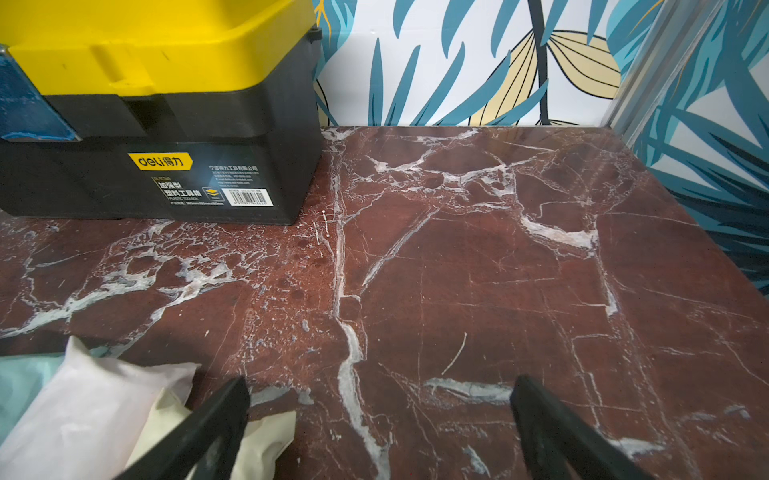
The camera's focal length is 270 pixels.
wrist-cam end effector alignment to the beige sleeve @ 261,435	0.058 m to the left, then 0.052 m down.
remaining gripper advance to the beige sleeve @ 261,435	0.014 m.
